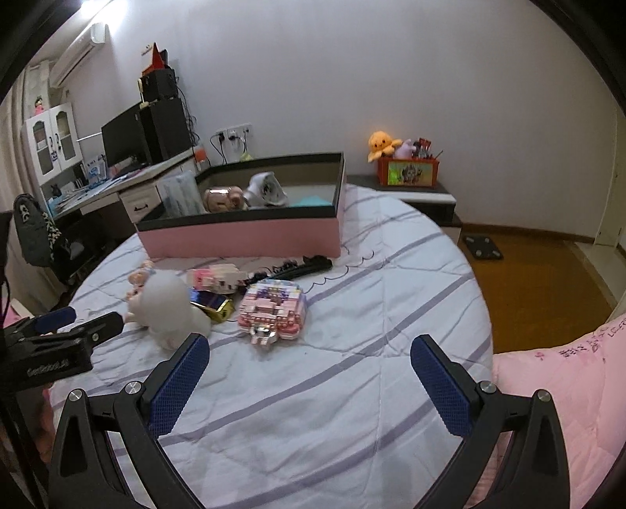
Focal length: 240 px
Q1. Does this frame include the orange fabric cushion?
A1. No

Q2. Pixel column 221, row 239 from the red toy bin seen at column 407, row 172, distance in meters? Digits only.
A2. 1.124

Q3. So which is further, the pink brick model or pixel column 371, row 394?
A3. pink brick model

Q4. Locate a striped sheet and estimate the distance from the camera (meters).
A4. column 352, row 392, 0.134 m

